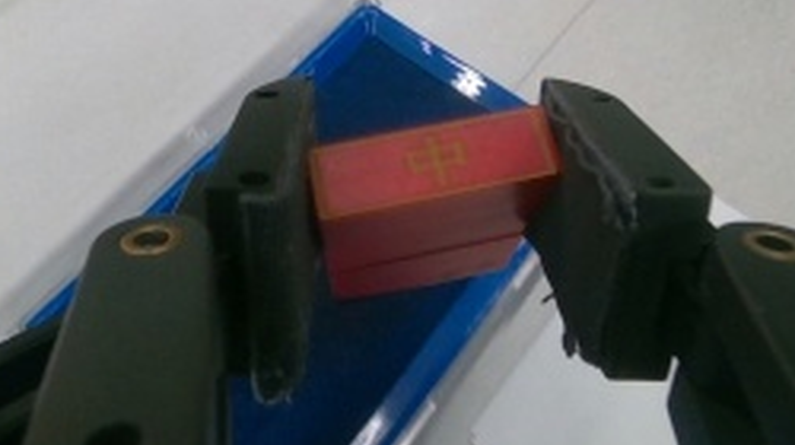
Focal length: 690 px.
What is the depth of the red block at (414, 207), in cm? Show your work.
Actual size ≈ 3.6 cm
Endpoints: (318, 225), (556, 181)
Size in the image = √((556 − 318)² + (225 − 181)²) = 242 px
Distance = focal length × actual size / size in the image = 690 × 3.6 / 242 = 10.3 cm
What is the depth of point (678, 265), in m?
0.083
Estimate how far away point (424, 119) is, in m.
0.193
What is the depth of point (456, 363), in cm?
17.6
